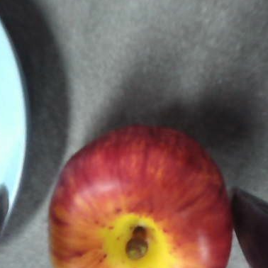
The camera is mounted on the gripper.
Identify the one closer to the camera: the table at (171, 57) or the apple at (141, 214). apple
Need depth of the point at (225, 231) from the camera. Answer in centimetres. 10.5
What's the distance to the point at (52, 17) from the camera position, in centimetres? 17.1
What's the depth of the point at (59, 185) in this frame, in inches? 4.5
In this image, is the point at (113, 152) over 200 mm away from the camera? No.
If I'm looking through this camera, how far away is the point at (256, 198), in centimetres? 12.3
